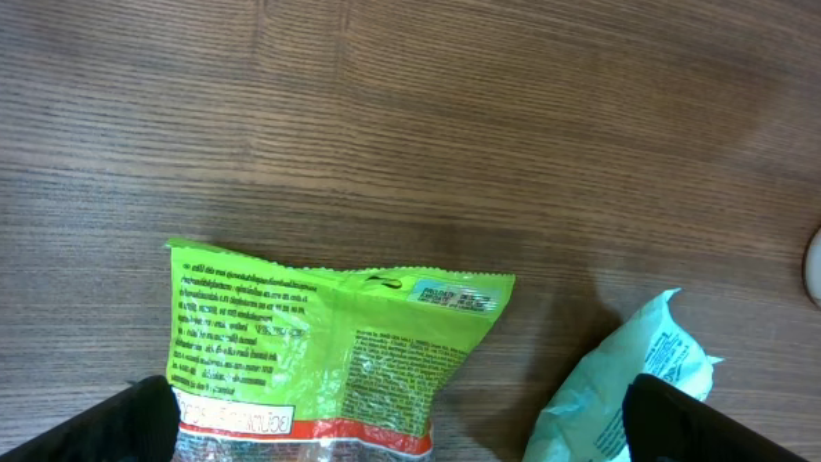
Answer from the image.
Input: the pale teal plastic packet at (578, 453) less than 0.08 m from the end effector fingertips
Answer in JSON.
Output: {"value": false}
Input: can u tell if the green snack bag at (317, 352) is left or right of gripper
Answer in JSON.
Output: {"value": "left"}
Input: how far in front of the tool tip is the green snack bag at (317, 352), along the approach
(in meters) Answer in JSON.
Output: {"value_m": 0.071}
